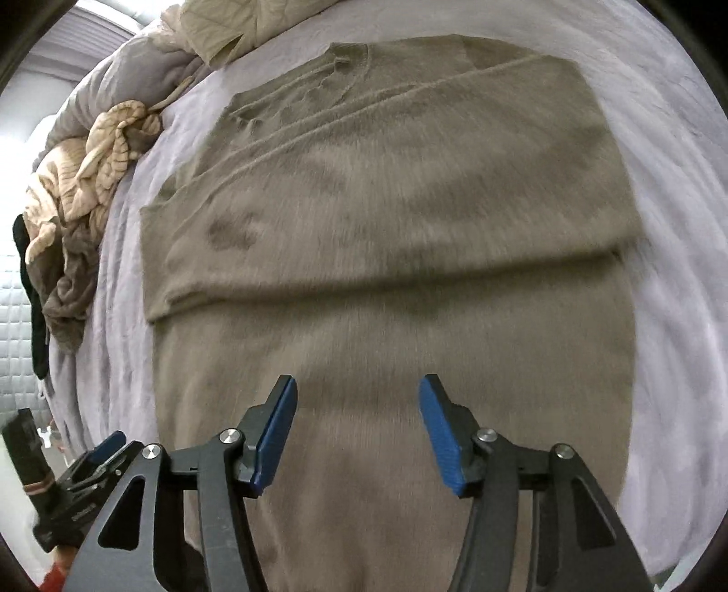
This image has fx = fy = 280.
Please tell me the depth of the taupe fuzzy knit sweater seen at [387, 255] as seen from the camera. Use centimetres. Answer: 13.8
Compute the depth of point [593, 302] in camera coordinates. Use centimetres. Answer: 10.0
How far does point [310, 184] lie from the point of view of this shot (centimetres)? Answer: 16.6
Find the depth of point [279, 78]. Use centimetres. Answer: 19.1
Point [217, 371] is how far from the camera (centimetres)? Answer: 18.5
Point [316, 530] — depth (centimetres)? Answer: 13.7
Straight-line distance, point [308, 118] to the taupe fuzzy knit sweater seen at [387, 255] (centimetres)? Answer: 13.6
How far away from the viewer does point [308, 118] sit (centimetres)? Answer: 17.7
